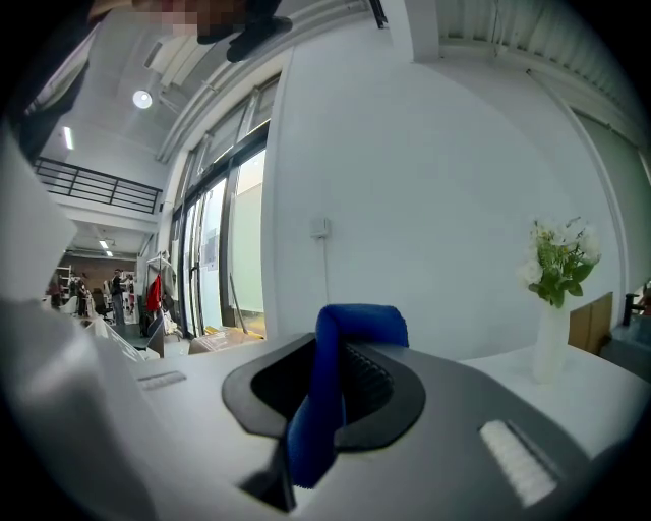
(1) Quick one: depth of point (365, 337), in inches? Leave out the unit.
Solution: 3.5
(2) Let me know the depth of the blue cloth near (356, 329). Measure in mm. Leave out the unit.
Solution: 90
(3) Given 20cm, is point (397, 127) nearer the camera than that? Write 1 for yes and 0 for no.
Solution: 0
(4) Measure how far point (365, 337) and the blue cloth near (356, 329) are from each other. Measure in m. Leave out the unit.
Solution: 0.008
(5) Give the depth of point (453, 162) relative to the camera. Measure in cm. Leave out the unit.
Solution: 45.6
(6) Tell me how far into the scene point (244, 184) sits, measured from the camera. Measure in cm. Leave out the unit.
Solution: 148.8
